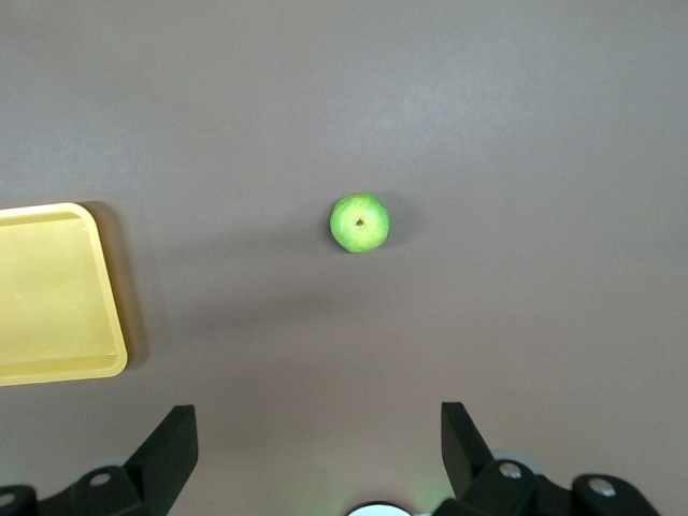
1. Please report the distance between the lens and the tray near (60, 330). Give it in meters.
The tray near (60, 330) sits about 0.638 meters away.
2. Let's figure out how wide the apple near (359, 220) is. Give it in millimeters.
Best guess: 73 millimeters.
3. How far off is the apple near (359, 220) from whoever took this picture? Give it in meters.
About 0.515 meters from the camera.
